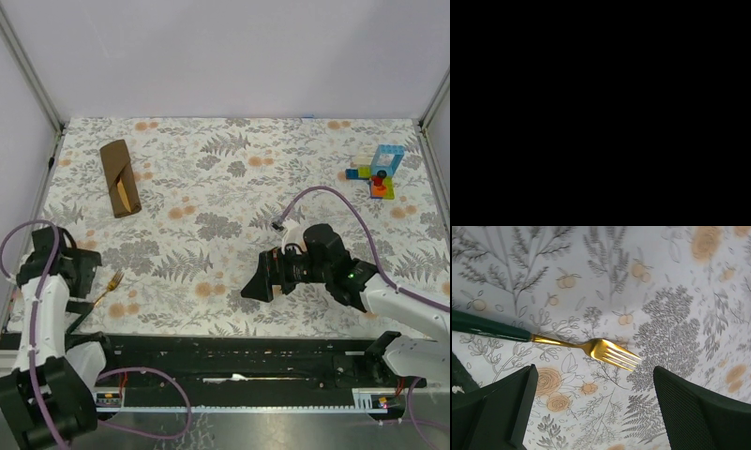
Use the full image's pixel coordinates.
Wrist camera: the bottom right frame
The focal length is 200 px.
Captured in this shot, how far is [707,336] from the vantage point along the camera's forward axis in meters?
0.252

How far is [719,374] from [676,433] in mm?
256

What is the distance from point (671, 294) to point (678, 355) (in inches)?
3.49

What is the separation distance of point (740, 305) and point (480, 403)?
0.277 m

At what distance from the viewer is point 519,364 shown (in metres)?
0.185

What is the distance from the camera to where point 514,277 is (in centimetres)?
14.4

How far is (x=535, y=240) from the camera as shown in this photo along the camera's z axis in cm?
13.6

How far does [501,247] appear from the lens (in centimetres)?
13.1

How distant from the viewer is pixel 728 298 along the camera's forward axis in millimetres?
227

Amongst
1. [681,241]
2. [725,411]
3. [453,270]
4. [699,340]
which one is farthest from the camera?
[699,340]

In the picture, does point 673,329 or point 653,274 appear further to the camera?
point 673,329

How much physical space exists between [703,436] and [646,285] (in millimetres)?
137

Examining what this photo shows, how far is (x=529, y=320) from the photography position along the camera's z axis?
165 mm

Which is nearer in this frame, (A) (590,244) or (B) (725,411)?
(B) (725,411)

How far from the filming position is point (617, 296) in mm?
180

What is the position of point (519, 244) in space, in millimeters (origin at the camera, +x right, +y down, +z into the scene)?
(-55, -63, 134)

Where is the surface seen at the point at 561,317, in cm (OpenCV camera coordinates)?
(-3.5, -1.8, 17.3)
